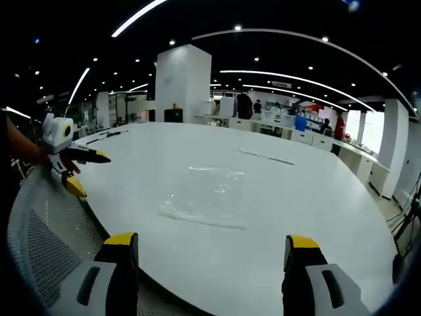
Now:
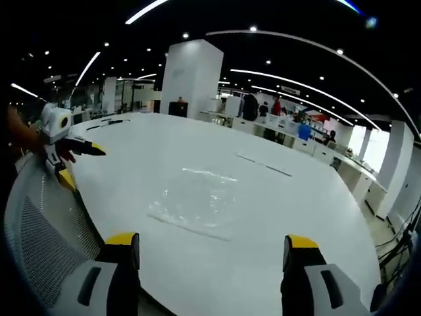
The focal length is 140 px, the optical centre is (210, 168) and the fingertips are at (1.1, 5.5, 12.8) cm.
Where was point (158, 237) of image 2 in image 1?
[172, 233]
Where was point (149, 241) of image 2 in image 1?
[162, 238]
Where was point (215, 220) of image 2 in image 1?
[225, 212]
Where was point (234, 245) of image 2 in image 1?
[249, 233]
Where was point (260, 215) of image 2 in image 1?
[269, 203]
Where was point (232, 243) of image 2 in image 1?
[245, 232]
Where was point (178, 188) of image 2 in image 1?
[186, 187]
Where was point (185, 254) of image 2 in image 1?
[202, 247]
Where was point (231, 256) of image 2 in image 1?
[247, 244]
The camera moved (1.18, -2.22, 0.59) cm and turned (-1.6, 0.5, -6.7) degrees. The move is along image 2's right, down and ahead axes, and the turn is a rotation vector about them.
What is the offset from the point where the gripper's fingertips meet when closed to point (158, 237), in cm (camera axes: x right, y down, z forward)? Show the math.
Same point in image 1: (172, 233)
Lens distortion: too large to triangulate
Depth by eye ≈ 20.7 cm
Right of the camera ≈ -8.8 cm
Down from the camera ≈ 11.8 cm
Offset = (right, down, depth) - fingertips = (-8.8, 11.8, 20.7) - (1.1, 5.5, 12.8) = (-9.9, 6.3, 7.9) cm
Would closing now pinch that exact spot? no
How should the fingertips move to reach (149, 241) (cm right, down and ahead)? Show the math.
Same point in image 1: (162, 238)
Lens distortion: too large to triangulate
Depth by eye ≈ 19.4 cm
Right of the camera ≈ -10.1 cm
Down from the camera ≈ 12.3 cm
Offset = (right, down, depth) - fingertips = (-10.1, 12.3, 19.4) - (1.1, 5.5, 12.8) = (-11.2, 6.8, 6.6) cm
Would closing now pinch that exact spot? no
